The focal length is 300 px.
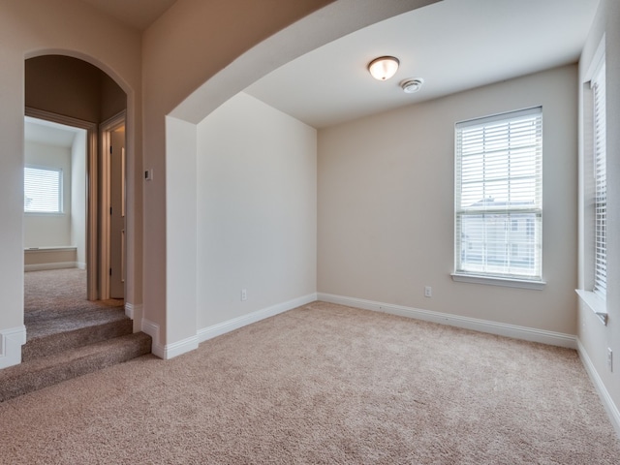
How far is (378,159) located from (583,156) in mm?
2109

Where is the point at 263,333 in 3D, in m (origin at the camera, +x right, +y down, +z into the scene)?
(-0.51, 1.10, 3.26)

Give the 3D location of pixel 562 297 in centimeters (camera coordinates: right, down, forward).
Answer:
(247, 64, 293)

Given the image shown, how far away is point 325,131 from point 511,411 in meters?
4.00

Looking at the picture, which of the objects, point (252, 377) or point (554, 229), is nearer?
point (252, 377)

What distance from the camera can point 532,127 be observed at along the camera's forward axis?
3.09 meters

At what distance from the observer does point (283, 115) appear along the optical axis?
4.11m

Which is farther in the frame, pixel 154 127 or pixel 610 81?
pixel 154 127

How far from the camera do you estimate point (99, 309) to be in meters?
3.17

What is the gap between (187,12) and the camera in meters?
2.40

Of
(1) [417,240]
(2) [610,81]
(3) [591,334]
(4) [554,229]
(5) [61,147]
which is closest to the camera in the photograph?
(2) [610,81]

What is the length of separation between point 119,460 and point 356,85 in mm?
3579

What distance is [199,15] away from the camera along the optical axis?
7.55 feet

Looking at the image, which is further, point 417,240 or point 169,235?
point 417,240

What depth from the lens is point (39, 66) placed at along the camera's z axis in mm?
3205

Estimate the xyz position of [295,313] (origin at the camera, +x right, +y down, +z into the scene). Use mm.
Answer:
(-190, 1093, 4035)

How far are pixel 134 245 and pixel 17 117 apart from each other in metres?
1.24

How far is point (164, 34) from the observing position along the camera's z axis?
2.62 m

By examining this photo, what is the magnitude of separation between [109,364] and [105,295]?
1475 mm

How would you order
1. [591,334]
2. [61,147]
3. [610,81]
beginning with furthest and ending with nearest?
[61,147] → [591,334] → [610,81]

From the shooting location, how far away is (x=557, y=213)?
9.60ft

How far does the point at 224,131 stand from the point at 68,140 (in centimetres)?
566

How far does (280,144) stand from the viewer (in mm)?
4074
